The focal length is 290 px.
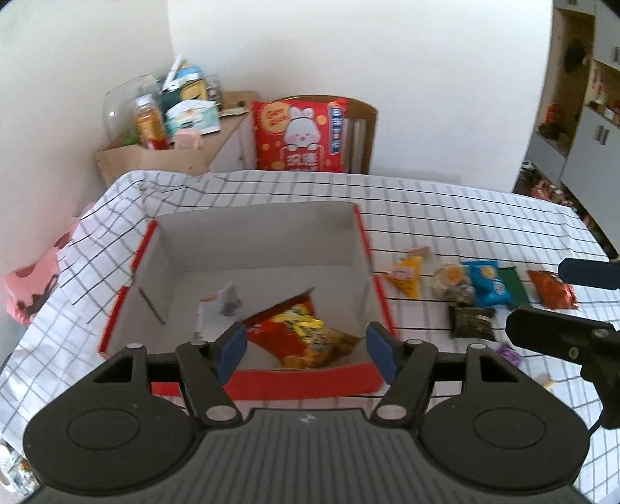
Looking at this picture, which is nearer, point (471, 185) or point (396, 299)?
point (396, 299)

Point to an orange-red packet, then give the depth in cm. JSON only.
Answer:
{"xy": [552, 289], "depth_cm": 32.4}

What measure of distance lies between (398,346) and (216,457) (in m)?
0.074

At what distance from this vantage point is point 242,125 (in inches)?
34.23

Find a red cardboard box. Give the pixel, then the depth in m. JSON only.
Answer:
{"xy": [371, 287], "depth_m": 0.284}

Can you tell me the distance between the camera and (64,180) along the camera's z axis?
503mm

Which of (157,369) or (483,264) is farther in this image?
(483,264)

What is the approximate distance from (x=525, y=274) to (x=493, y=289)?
0.131 meters

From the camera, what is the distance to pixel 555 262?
413mm

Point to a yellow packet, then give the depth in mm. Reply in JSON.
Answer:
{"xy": [407, 277], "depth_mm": 377}

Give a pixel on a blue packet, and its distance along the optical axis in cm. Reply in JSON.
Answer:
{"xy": [486, 282], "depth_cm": 35.6}

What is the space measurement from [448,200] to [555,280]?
0.284 meters

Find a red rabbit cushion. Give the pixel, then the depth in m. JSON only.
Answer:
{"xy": [298, 136], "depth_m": 0.990}

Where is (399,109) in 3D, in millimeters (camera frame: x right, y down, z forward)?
(374, -603, 1028)

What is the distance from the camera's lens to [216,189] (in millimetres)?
583

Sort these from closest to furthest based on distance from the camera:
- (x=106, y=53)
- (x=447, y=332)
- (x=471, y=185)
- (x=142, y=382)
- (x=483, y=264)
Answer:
(x=142, y=382), (x=447, y=332), (x=483, y=264), (x=106, y=53), (x=471, y=185)

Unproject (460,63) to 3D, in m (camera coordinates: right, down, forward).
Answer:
(0.608, -0.773, 0.837)

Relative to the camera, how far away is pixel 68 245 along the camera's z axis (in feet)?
1.418

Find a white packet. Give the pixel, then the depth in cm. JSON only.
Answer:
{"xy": [216, 310], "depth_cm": 32.6}

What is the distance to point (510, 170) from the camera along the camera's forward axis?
1.136 meters

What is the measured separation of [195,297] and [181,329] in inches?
2.09

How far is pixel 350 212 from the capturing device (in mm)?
364

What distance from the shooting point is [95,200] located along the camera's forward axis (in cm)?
62.4
